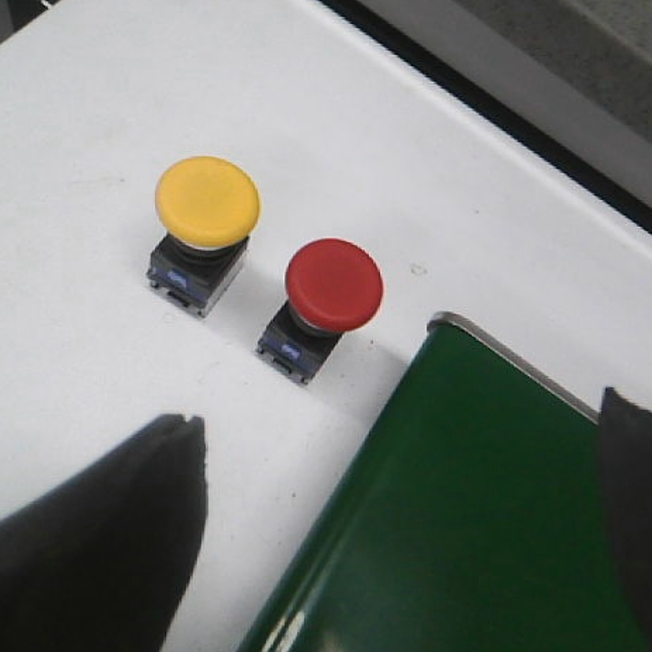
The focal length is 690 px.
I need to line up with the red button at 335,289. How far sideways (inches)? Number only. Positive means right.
-0.9
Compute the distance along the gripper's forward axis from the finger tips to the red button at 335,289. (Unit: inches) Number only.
5.9
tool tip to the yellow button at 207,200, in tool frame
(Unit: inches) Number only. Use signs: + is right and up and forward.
(-2.8, 0.6, 6.3)
